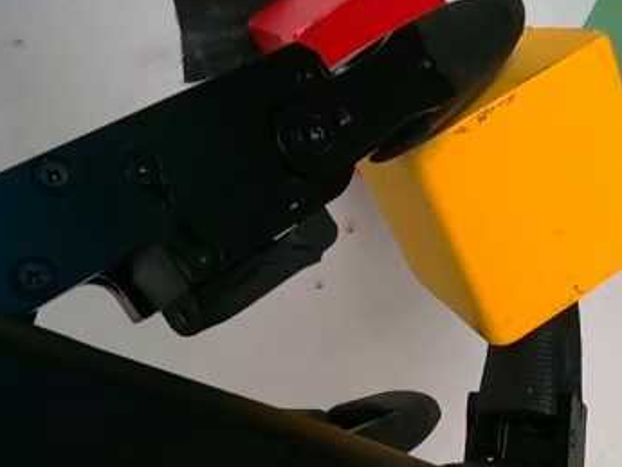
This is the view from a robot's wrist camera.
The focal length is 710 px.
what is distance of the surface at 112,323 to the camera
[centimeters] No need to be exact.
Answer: Approximately 26 cm.
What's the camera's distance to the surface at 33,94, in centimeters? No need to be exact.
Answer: Approximately 22 cm.
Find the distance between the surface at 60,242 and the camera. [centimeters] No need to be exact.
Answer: Approximately 8 cm.
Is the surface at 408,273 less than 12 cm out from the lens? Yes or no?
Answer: No.
